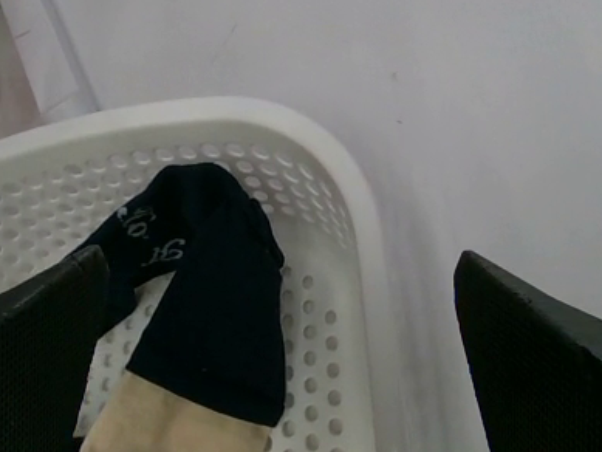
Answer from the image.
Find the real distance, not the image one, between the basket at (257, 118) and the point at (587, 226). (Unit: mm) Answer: Approx. 151 mm
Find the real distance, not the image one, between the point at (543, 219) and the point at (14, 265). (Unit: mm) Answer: Approx. 263 mm
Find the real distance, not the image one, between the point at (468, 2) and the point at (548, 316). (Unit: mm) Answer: Approx. 263 mm
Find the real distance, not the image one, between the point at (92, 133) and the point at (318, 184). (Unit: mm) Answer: Approx. 100 mm
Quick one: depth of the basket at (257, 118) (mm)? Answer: Approx. 230 mm
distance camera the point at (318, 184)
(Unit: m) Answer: Approx. 0.236 m
